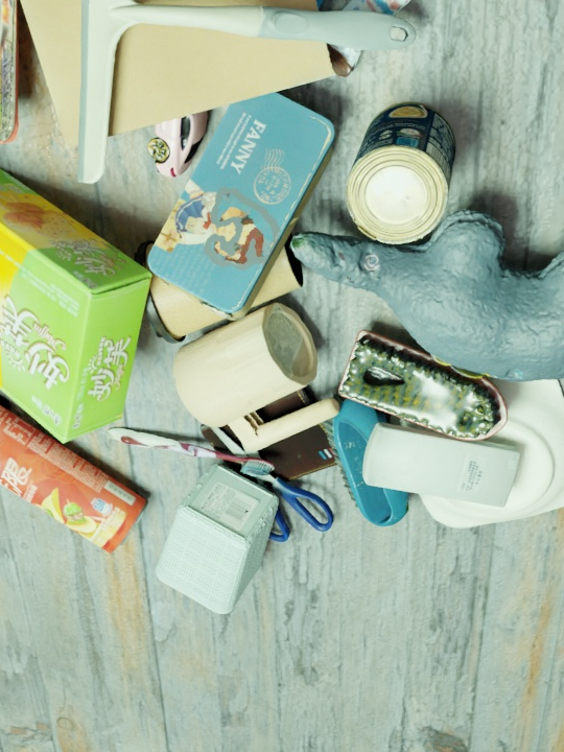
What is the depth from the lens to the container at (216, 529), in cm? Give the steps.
Opposite edges: (251, 481), (184, 595)
Physical size across the line of sight ≈ 13.2 cm
Apparent size = √((251 − 184)² + (595 − 481)²) = 132 px
Focal length ≈ 960 px
Distance from the camera = focal length × physical size / apparent size = 960 × 13.2 / 132 = 96.0 cm
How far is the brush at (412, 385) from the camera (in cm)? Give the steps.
Opposite edges: (348, 360), (506, 422)
Physical size across the line of sight ≈ 14.7 cm
Apparent size = √((506 − 348)² + (422 − 360)²) = 170 px
Distance from the camera = focal length × physical size / apparent size = 960 × 14.7 / 170 = 83.0 cm
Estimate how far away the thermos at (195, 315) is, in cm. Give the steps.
Opposite edges: (135, 257), (299, 264)
Physical size across the line of sight ≈ 14.1 cm
Apparent size = √((299 − 135)² + (264 − 257)²) = 164 px
Distance from the camera = focal length × physical size / apparent size = 960 × 14.1 / 164 = 82.5 cm
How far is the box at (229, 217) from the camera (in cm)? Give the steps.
Opposite edges: (295, 102), (193, 297)
Physical size across the line of sight ≈ 17.4 cm
Apparent size = √((295 − 193)² + (297 − 102)²) = 220 px
Distance from the camera = focal length × physical size / apparent size = 960 × 17.4 / 220 = 75.9 cm
